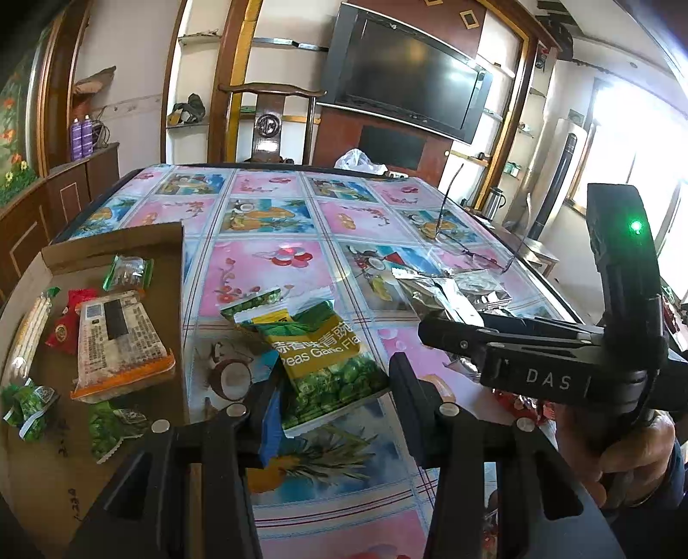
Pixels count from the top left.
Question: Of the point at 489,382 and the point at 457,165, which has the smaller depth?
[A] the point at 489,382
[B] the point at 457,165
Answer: [A]

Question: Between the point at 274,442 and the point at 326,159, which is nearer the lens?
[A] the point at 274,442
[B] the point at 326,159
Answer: [A]

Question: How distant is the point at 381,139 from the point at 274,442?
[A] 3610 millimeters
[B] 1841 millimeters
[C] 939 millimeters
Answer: [B]

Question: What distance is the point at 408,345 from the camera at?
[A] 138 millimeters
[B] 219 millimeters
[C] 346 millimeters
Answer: [B]

